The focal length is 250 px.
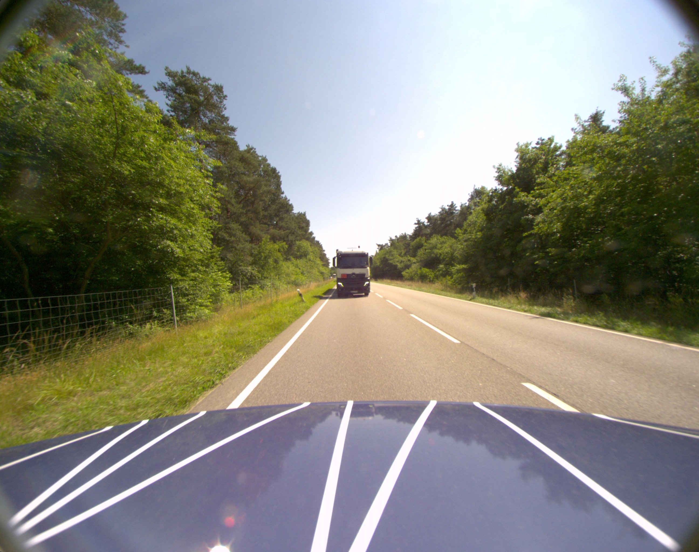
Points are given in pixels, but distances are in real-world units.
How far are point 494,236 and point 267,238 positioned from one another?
2289 cm

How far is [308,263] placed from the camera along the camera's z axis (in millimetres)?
54571

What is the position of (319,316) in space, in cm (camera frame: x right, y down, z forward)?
(-132, 160, 1037)

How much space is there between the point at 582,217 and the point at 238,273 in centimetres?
2529

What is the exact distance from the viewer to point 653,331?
670 cm

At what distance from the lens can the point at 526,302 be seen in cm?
1177

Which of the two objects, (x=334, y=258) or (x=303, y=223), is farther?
(x=303, y=223)

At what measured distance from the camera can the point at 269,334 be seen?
23.1ft

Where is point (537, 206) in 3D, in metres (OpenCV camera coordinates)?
(13.03, -5.01, 17.13)

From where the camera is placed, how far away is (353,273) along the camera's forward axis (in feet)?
62.3

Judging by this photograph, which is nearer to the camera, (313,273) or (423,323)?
(423,323)

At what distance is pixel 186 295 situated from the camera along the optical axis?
10.2 m

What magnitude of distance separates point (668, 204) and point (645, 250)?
7.42 ft

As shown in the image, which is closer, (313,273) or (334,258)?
(334,258)

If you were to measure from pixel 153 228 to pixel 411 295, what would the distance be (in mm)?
15974

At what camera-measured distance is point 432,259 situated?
47852 millimetres

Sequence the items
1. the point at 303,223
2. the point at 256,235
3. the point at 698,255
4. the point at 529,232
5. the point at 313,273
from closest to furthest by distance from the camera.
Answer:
the point at 698,255 → the point at 529,232 → the point at 256,235 → the point at 313,273 → the point at 303,223

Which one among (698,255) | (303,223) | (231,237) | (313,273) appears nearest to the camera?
(698,255)

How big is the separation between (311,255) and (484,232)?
42.1 meters

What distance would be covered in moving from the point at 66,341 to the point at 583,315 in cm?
1815

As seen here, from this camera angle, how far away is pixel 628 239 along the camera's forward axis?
9636mm

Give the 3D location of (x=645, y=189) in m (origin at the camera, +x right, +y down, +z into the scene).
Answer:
(13.83, -4.19, 11.52)

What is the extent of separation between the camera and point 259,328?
7.94 m
